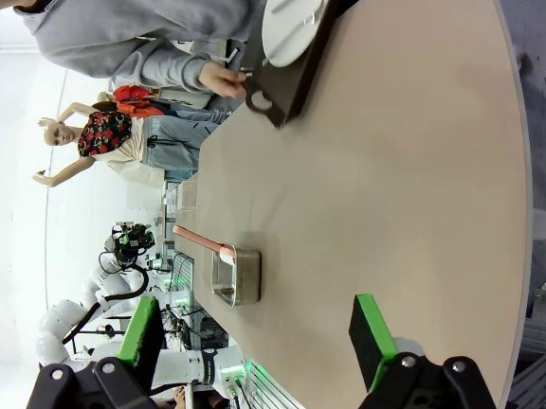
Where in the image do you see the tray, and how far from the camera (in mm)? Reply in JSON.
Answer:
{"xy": [294, 75], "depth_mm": 556}

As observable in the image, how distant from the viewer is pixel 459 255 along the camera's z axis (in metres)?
0.271

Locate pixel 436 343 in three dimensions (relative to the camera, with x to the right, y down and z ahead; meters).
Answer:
(0.155, 0.129, 0.280)

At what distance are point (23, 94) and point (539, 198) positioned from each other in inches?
205.18

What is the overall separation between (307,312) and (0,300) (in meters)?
4.960

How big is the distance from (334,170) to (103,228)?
4364mm

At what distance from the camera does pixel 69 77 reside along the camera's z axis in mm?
3824

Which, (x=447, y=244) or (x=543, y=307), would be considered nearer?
(x=447, y=244)

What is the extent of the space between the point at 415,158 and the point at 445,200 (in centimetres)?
5.9

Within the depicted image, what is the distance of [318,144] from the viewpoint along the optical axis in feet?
1.665

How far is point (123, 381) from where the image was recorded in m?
0.082

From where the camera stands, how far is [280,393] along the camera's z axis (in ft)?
2.821

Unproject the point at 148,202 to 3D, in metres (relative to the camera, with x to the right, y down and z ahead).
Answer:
(-1.669, -0.037, 4.403)

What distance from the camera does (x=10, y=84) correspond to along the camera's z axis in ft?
11.425

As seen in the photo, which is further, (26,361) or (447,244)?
(26,361)

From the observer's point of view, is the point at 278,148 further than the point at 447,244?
Yes

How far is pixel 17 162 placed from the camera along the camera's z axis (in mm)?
3613

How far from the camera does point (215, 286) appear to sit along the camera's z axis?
31.13 inches
